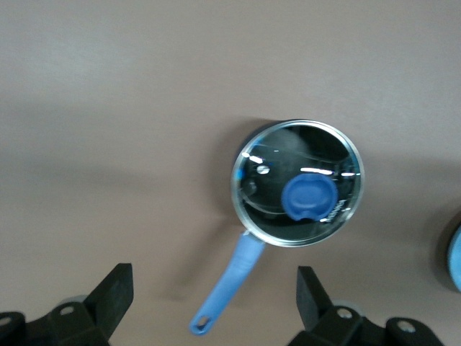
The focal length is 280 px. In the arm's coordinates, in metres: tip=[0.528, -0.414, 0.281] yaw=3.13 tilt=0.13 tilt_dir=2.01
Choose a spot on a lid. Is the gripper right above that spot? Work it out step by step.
Lid: at (297, 183)
Going straight down, the gripper lands at: (215, 178)
Error right in the picture ≈ 0.092 m
Error up in the picture ≈ 0.021 m
Picture right, in the arm's axes = (cos(yaw), sin(yaw)) = (cos(3.13), sin(3.13)) = (-1.000, 0.012)
Picture up, in the arm's axes = (-sin(yaw), cos(yaw)) = (-0.012, -1.000)
Move = error right · picture right + error up · picture up = 0.092 · (-1.000, 0.012) + 0.021 · (-0.012, -1.000) = (-0.092, -0.020) m
New position = tip + move = (0.528, -0.414) + (-0.092, -0.020) = (0.436, -0.434) m
Distance to move = √((-0.092)² + (-0.020)²) = 0.094 m
Lined up (within 0.02 m)? 0.094 ≥ 0.02, so no
